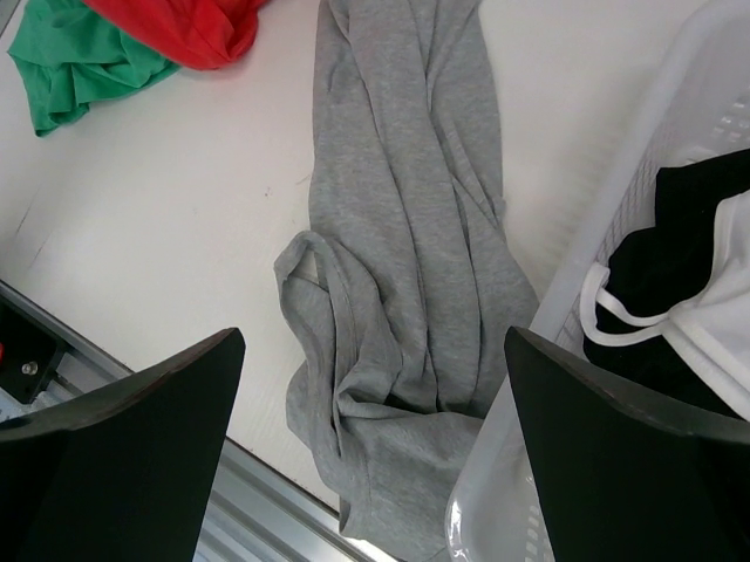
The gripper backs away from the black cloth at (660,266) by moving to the left.
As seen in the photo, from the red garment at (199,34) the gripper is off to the right.
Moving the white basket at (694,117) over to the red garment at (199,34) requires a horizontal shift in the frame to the left.
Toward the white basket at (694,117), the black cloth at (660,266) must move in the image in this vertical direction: up.
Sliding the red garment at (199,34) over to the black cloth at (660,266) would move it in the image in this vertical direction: down.
